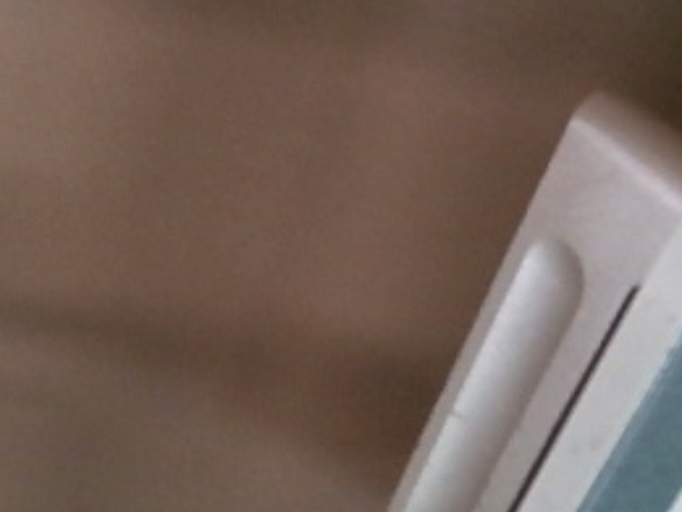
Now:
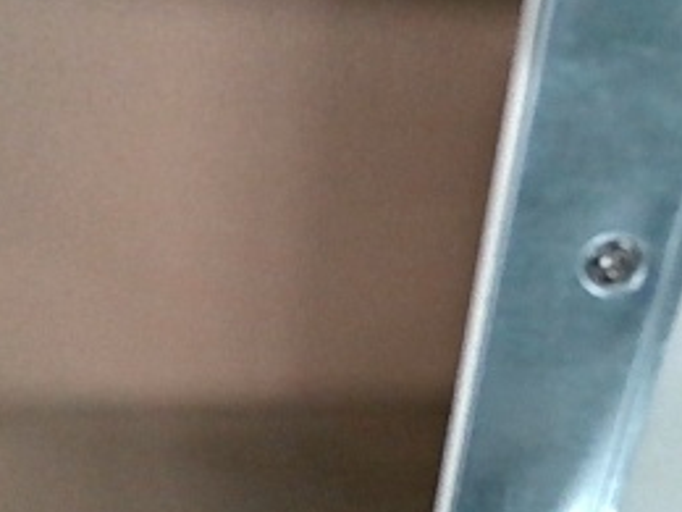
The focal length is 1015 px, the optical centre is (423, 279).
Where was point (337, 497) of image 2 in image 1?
[213, 284]
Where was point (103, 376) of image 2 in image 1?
[54, 150]
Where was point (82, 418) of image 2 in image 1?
[28, 183]
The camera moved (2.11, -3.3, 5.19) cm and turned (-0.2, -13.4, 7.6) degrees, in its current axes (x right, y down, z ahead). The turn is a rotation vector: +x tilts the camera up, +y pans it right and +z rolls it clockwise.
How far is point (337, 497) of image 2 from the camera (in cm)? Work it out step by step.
Same point in image 1: (213, 284)
Lens distortion: small
Without the rotation = (213, 284) rotated by (0.2, 13.4, -7.6) degrees = (455, 292)
Disparity in y = 292 - 497 = -205 px
Pixels from centre = 292 - 279 = 13 px
Depth = (focal length * move down - pixels from centre * move ahead) / disparity = (1015 * (-3.3) - 13 * 5.19) / (-205) = (-3349.5 - 67.47) / (-205) = -3416.97 / (-205) = 16.7 cm
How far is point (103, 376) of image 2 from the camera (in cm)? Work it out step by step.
Same point in image 1: (54, 150)
Lens distortion: small
Without the rotation = (54, 150) rotated by (0.2, 13.4, -7.6) degrees = (292, 186)
Disparity in y = 186 - 376 = -190 px
Pixels from centre = 186 - 279 = -93 px
Depth = (focal length * move down - pixels from centre * move ahead) / disparity = (1015 * (-3.3) - (-93) * 5.19) / (-190) = (-3349.5 - (-482.67)) / (-190) = -2866.83 / (-190) = 15.1 cm
